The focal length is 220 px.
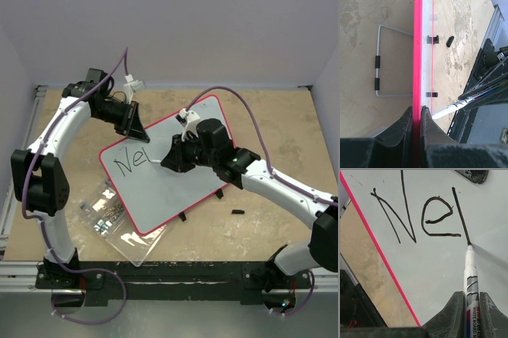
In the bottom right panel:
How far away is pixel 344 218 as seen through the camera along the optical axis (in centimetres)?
62.4

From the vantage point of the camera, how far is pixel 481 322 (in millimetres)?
106

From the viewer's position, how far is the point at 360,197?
23.1 cm

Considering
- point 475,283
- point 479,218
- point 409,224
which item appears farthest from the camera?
point 409,224

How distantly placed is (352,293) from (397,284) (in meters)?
0.265

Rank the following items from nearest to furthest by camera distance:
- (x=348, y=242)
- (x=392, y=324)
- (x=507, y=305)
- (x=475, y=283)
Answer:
1. (x=475, y=283)
2. (x=507, y=305)
3. (x=392, y=324)
4. (x=348, y=242)

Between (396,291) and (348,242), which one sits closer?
(396,291)

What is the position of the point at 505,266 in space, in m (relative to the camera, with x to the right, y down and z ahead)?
(0.066, 0.010, 0.169)

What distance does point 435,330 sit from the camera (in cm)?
8.0

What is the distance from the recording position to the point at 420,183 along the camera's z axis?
0.584ft

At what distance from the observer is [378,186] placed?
0.208 metres

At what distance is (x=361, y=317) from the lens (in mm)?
491

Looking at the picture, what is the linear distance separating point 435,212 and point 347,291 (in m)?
0.406

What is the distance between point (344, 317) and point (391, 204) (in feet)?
1.144

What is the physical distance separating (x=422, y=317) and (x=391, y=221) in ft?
0.460

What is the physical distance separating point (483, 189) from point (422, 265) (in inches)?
4.41

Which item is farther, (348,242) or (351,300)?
(348,242)

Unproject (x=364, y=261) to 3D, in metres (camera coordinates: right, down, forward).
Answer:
(-0.130, 0.019, 0.539)

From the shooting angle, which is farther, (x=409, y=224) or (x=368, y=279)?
(x=368, y=279)

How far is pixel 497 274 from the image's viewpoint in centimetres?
17.8

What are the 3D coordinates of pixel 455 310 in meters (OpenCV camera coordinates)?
(0.015, 0.026, 0.101)

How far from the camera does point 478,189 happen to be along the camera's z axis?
0.149m

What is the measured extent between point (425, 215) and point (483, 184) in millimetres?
63
